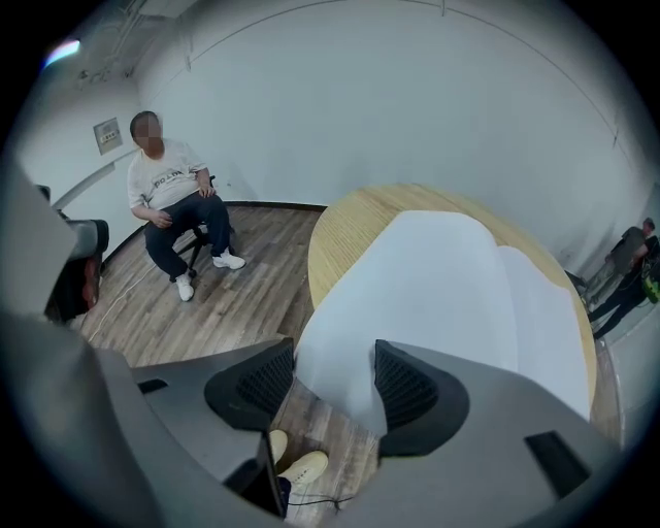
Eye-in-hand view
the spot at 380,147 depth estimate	1.117 metres
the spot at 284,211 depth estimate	1.793 metres
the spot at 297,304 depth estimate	0.948 metres
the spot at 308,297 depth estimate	0.988 metres
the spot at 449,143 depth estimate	0.911 metres
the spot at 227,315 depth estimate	0.853 metres
